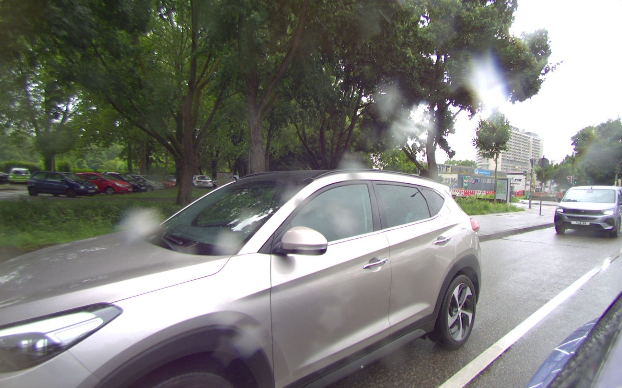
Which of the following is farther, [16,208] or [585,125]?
[585,125]

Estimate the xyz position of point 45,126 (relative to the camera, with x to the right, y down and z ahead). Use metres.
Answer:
(-31.00, -7.32, 38.08)

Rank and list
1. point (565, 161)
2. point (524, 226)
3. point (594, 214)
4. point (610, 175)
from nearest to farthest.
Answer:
point (594, 214)
point (524, 226)
point (610, 175)
point (565, 161)

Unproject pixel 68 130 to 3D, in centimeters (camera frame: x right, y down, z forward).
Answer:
(-2651, -636, 3574)

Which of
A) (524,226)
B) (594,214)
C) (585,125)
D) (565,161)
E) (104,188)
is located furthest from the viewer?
(565,161)

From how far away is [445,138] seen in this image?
18.4 m

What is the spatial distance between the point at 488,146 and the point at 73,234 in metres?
22.9

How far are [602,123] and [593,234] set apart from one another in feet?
162

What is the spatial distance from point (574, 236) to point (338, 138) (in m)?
14.4

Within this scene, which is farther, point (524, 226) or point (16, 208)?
point (524, 226)

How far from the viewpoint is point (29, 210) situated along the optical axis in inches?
457

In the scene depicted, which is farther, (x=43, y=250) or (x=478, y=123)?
(x=478, y=123)

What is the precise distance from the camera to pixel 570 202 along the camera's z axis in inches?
473

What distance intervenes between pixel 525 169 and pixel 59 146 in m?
45.9

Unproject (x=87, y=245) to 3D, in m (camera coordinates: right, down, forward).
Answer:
(-4.50, 1.09, 6.60)

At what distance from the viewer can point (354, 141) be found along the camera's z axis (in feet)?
82.2

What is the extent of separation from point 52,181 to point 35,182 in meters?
0.94

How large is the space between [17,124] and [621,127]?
3061 inches

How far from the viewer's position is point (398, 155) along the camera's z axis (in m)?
25.1

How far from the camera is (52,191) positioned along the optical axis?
58.3 feet

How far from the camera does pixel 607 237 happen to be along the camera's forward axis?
427 inches

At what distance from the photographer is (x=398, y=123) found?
13.7m

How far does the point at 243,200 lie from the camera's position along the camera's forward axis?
3.16m
